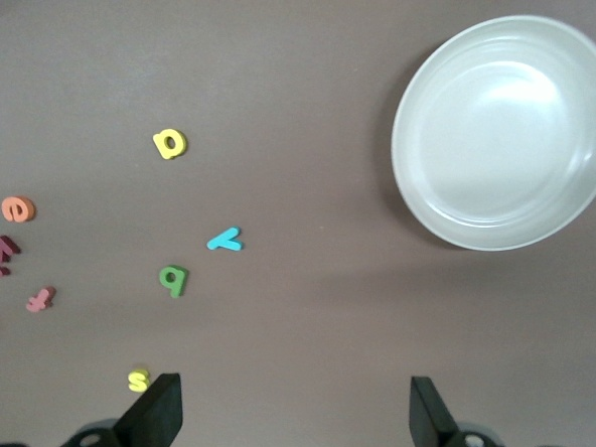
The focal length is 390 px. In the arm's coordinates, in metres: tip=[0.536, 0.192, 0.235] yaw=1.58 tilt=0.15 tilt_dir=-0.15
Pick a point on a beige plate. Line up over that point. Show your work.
Beige plate: pixel (505, 132)
Going straight down, the gripper lands at: (316, 241)
Error right in the image ≈ 0.174 m
Error up in the image ≈ 0.104 m
Image right, in the arm's axes = (cos(yaw), sin(yaw)) = (cos(1.58), sin(1.58)) = (-0.009, 1.000)
Image up, in the arm's axes = (-sin(yaw), cos(yaw)) = (-1.000, -0.009)
Move = error right × image right + error up × image up = 0.174 × (-0.009, 1.000) + 0.104 × (-1.000, -0.009) = (-0.106, 0.173) m
Target = tip + move = (0.536, 0.192) + (-0.106, 0.173) = (0.430, 0.365) m
Length of the move = √((-0.106)² + 0.173²) = 0.203 m
Lined up before moving (within 0.02 m)? 0.203 ≥ 0.02, so no
